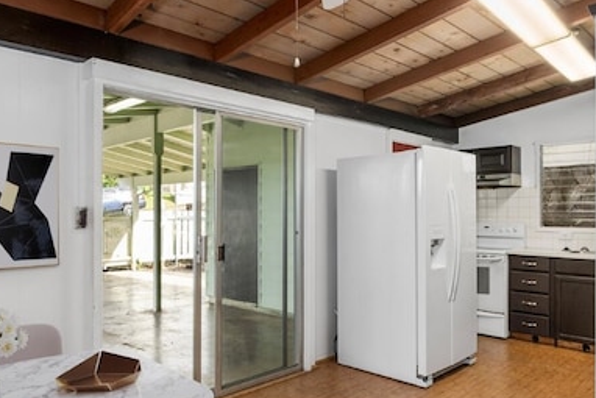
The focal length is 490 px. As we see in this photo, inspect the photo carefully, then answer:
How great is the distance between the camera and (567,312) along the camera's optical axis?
526cm

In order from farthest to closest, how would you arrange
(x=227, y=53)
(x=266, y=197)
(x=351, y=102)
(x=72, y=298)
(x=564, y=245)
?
(x=564, y=245) > (x=351, y=102) > (x=266, y=197) > (x=227, y=53) > (x=72, y=298)

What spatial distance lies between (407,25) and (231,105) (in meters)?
1.30

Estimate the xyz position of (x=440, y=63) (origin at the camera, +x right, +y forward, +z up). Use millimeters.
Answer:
(1176, 4516, 1129)

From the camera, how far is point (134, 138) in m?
7.52

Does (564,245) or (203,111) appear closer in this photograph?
(203,111)

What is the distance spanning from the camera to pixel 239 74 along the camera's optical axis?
12.5ft

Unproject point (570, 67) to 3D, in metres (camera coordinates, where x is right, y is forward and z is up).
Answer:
(2.19, 4.51, 1.05)

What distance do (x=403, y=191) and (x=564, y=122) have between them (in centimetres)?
291

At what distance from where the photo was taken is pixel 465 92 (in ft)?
18.1

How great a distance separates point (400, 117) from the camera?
18.3 feet

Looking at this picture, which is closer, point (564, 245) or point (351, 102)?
point (351, 102)

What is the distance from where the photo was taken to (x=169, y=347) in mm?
4893

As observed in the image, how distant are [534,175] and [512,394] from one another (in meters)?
3.08

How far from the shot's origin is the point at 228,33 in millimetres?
3474

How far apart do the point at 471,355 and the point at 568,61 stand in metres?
2.56

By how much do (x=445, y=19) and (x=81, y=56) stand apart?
8.19ft

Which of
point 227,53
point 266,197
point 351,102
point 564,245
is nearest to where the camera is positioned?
point 227,53

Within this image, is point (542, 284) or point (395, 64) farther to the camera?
point (542, 284)

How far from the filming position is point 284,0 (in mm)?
3098

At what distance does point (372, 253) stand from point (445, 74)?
5.51 ft

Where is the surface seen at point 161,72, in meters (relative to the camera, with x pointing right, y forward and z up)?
(-0.91, 3.25, 0.83)

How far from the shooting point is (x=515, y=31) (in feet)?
11.5
